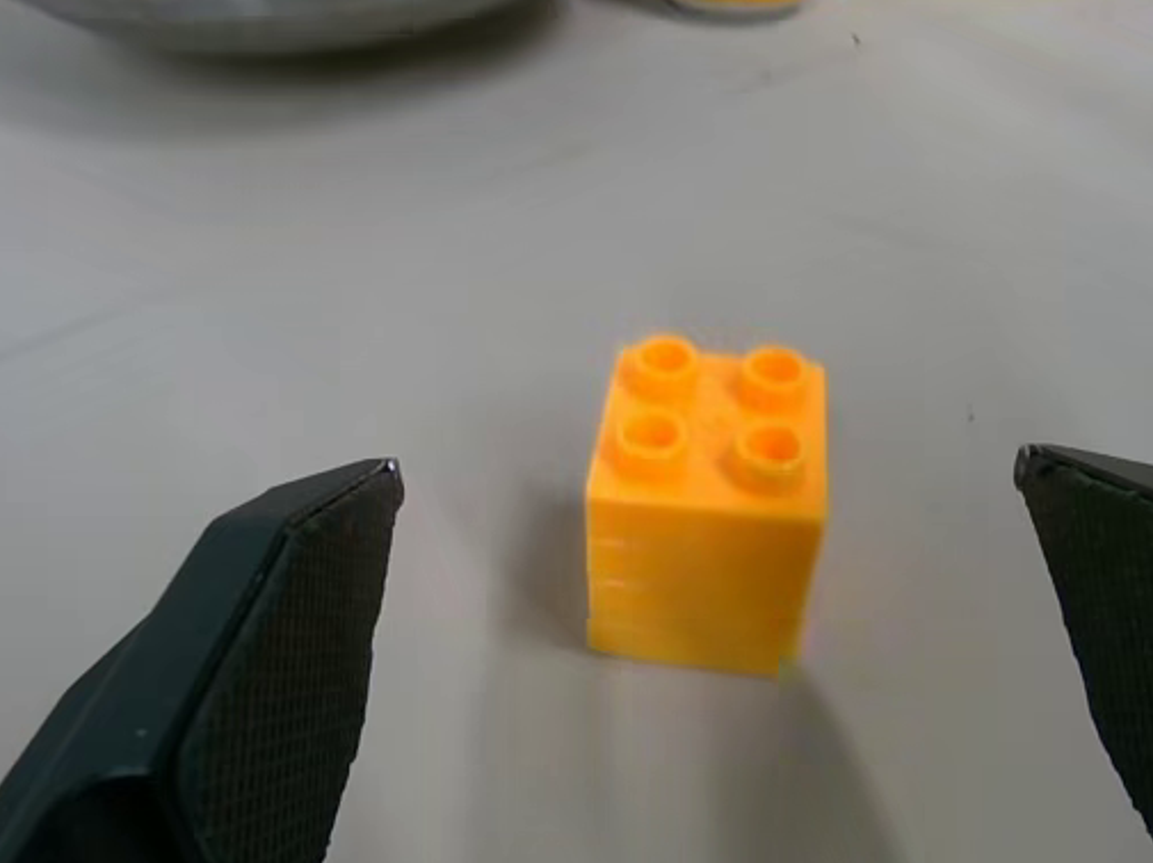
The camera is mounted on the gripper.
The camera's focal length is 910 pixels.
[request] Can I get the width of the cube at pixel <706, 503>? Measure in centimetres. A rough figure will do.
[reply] 3 cm
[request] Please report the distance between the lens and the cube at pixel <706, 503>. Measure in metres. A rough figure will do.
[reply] 0.12 m
